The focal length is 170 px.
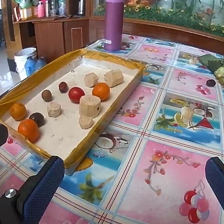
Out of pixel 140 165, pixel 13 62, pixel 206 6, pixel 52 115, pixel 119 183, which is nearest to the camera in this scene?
pixel 119 183

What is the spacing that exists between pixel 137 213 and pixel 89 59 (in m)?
0.38

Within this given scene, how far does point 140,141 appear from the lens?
0.833 ft

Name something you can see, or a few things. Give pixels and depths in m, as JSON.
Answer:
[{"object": "bench", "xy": [162, 134], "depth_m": 0.266}]

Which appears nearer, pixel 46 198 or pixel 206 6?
pixel 46 198

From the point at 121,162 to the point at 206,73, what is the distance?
0.40 meters

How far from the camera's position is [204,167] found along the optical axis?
21.1 cm

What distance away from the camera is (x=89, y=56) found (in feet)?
1.41

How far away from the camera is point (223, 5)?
3.058 ft

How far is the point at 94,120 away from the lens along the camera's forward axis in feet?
0.94

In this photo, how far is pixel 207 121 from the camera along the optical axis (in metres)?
0.29

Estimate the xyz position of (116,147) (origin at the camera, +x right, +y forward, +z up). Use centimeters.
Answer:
(0.6, 24.5, -5.2)

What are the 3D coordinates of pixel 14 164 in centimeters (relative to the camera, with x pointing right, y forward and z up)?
(-14.4, 20.9, -7.5)

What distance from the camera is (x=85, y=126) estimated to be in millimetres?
269

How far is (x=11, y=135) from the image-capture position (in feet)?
0.75

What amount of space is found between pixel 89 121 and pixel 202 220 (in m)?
0.21

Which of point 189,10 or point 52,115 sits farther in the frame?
point 189,10

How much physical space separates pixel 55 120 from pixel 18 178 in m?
0.12
